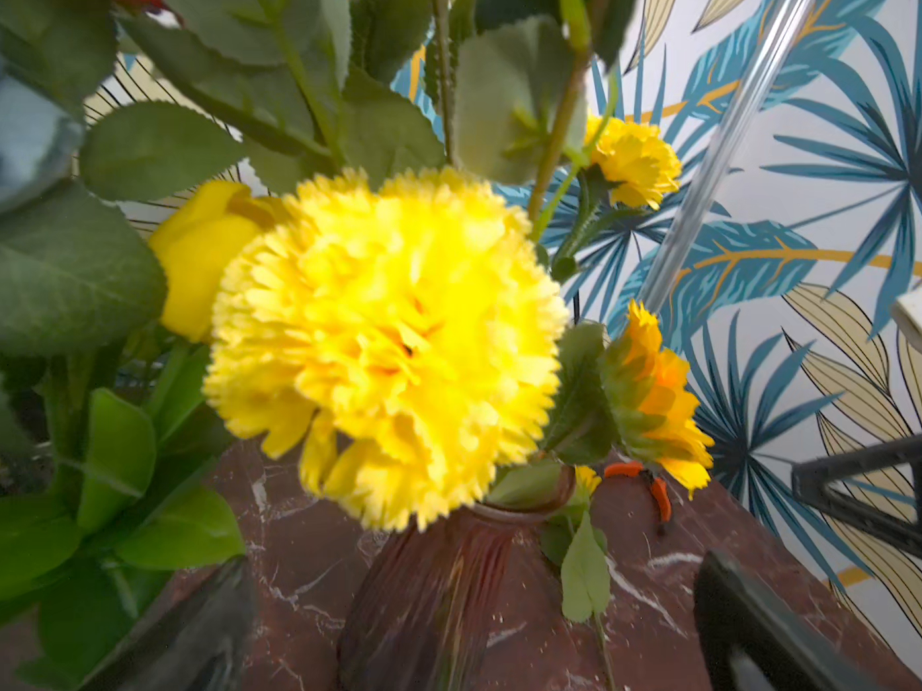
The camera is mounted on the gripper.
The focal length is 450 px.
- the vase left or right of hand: Left.
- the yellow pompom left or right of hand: Left.
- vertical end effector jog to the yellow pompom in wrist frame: Up by 49 mm.
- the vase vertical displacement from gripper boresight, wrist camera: Down by 165 mm.
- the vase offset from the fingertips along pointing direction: 93 mm.
